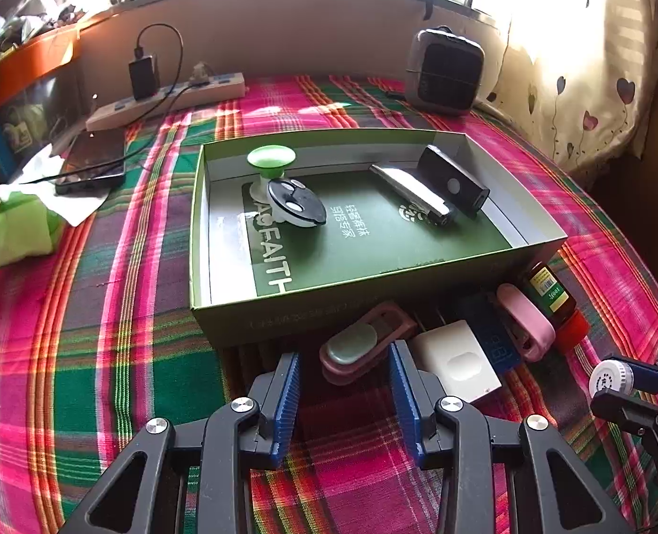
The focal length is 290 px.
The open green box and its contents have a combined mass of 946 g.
**Question:** Need the camera-distance difference: the spot at (443, 70) minus the pink case at (526, 321). In centimeters, please.
**Answer:** 20.0 cm.

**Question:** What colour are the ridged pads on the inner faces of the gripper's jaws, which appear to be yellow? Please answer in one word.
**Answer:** Blue.

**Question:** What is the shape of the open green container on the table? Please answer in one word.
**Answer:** Rectangular.

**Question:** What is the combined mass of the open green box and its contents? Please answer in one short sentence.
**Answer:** The combined mass is 946 g.

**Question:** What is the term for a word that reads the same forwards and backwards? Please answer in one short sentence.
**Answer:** Such a word is called a palindrome.

**Question:** Depth reading at the green-topped stand at (270, 158)? In centimeters, please.
**Answer:** 18.5 cm.

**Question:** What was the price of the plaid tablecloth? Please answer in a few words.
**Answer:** The photo cannot show that.

**Question:** Depth to the black disc at (295, 201), please. In centimeters, please.
**Answer:** 17.4 cm.

